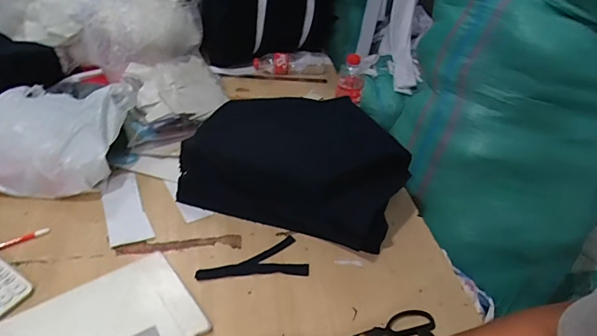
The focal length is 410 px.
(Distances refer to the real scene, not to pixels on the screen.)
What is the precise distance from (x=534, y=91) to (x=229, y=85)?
0.792m

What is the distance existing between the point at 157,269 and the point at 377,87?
82.8 cm

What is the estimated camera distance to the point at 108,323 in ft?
2.026

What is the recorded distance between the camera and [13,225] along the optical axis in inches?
29.64

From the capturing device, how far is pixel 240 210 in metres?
0.810

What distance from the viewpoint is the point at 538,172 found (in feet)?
2.690

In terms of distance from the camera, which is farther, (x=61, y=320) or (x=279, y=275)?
(x=279, y=275)

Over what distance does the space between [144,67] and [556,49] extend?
0.933 meters

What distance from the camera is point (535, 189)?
825mm

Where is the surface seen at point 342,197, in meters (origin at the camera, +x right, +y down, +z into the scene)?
(0.081, 0.055, 0.764)

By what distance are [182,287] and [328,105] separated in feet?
1.472

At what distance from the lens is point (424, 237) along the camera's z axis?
2.683 feet

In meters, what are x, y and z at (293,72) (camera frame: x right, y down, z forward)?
(-0.017, -0.303, 1.315)

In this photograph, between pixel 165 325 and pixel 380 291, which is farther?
pixel 380 291

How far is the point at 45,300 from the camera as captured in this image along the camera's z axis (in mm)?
637

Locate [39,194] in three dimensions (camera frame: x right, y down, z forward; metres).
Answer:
(-0.505, 0.051, 0.808)

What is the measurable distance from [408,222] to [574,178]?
0.336m

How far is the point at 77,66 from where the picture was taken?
1.188 m

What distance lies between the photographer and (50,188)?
80.7 centimetres

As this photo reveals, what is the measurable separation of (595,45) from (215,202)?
755 mm

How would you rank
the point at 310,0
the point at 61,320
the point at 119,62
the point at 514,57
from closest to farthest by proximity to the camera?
the point at 61,320, the point at 514,57, the point at 119,62, the point at 310,0

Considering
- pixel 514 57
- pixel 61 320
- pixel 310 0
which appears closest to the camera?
pixel 61 320

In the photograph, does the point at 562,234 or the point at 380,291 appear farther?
the point at 562,234
